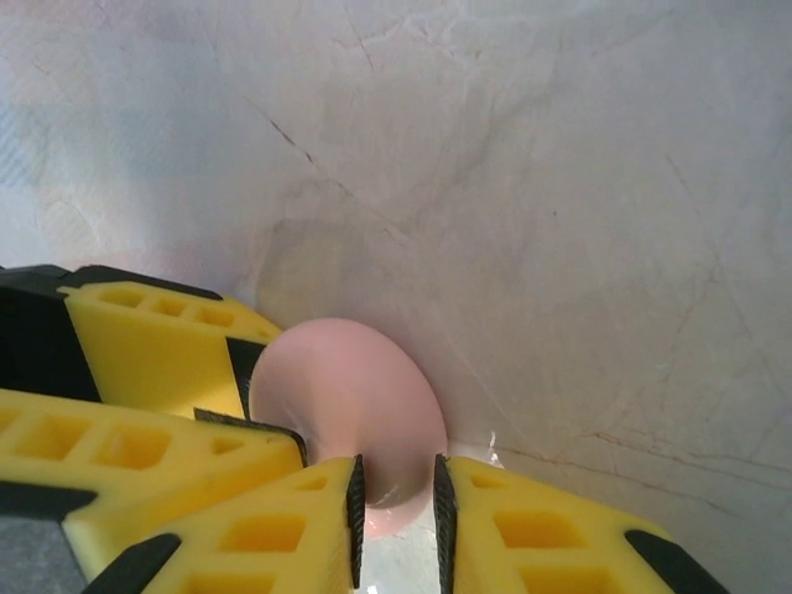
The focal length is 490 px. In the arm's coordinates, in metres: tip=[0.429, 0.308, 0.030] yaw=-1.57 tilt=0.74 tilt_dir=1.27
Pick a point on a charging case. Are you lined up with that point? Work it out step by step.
Charging case: pixel (353, 390)
Going straight down, the gripper lands at: (399, 480)
Error right in the image: about -0.010 m
Error up in the image: about 0.017 m
Image right, in the arm's axes = (cos(yaw), sin(yaw)) = (cos(-1.57), sin(-1.57)) = (0.001, -1.000)
Image up, in the arm's axes = (-sin(yaw), cos(yaw)) = (1.000, 0.001)
Move = error right * image right + error up * image up = -0.010 * (0.001, -1.000) + 0.017 * (1.000, 0.001) = (0.017, 0.010) m
New position = tip + move = (0.429, 0.308) + (0.017, 0.010) = (0.446, 0.318) m
Length of the move = sqrt(0.017^2 + 0.010^2) = 0.01972 m
Lined up (within 0.02 m)? 0.01972 < 0.02, so yes
